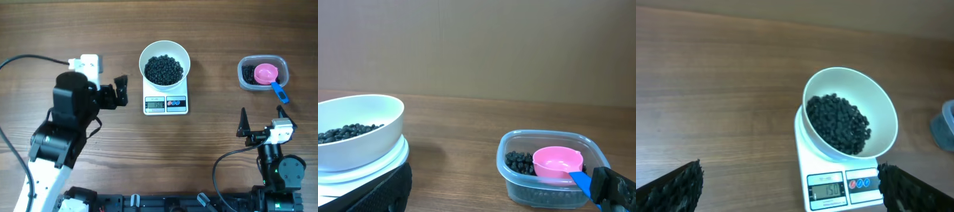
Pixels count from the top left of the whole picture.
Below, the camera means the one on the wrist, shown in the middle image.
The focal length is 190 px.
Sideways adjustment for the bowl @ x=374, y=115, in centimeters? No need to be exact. Left 26 centimeters
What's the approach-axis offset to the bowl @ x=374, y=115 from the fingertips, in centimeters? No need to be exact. About 26 centimeters
